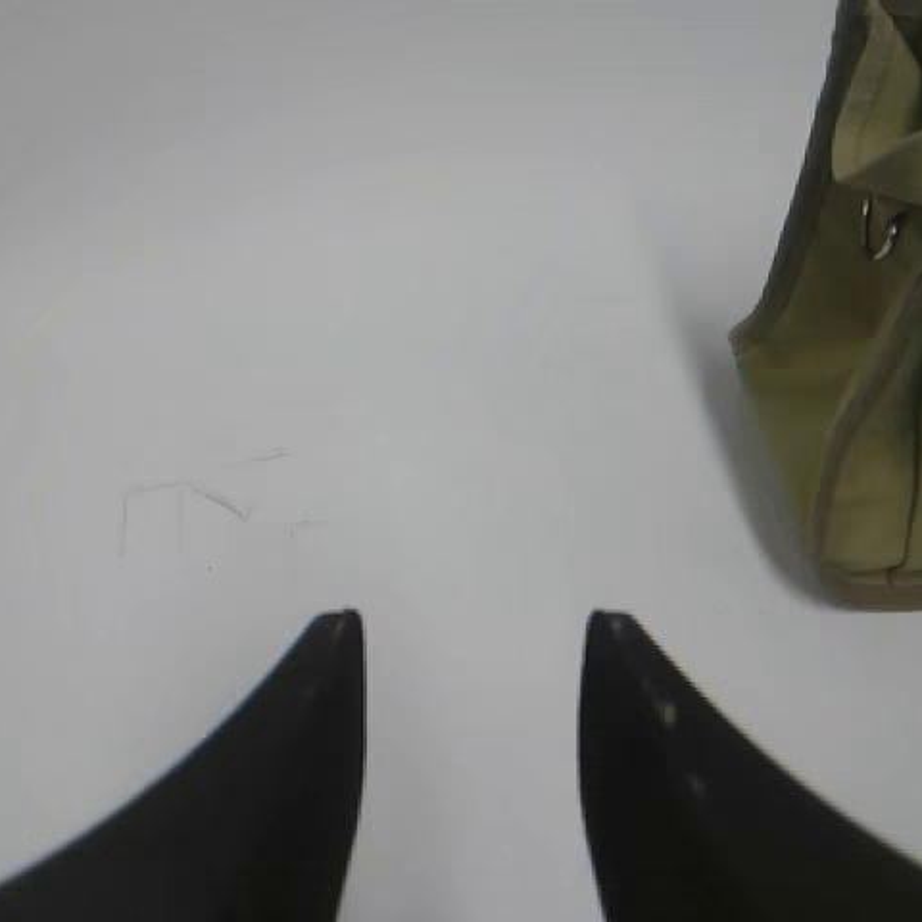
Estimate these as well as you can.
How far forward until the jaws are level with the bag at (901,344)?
217 millimeters
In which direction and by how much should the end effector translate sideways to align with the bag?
150 millimeters right
